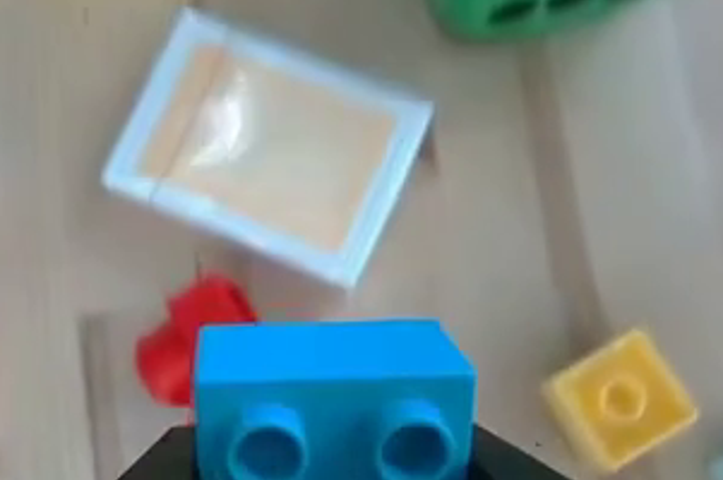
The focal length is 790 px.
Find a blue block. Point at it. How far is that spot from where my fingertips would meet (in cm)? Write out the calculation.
Where the fingertips would meet: pixel (339, 469), depth ≈ 10.9 cm
Blue block: pixel (335, 466), depth ≈ 8.8 cm
Ahead = object depth - fingertip depth = 8.8 - 10.9 = -2.1 cm
Right of the fingertips ≈ -0.2 cm
Down from the fingertips ≈ -0.4 cm
Straight-line distance = sqrt(ahead^2 + right^2 + down^2) = sqrt((-2.1)^2 + (-0.2)^2 + (-0.4)^2) = 2.1 cm
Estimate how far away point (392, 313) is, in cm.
26.4
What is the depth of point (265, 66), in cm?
25.9
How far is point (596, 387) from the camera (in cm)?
23.5
